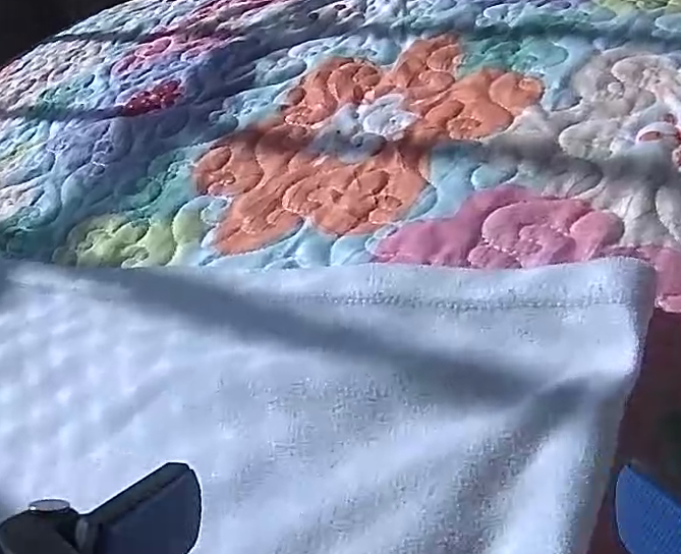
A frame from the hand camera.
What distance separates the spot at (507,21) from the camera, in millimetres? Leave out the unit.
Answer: 446
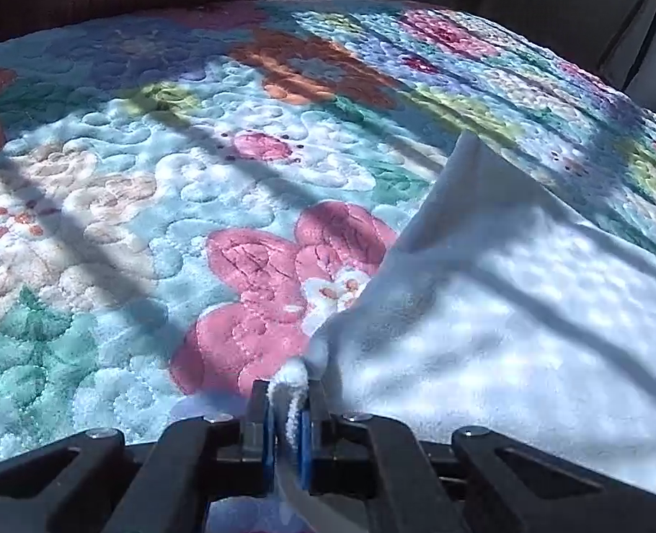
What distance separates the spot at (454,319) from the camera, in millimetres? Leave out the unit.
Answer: 233
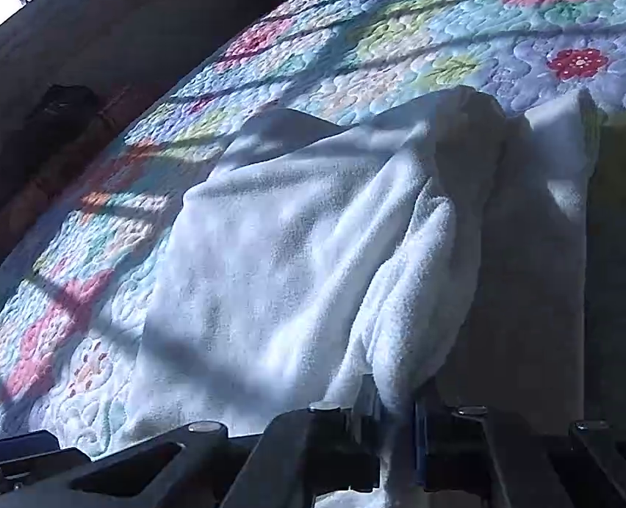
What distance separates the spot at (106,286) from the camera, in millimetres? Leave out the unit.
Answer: 515
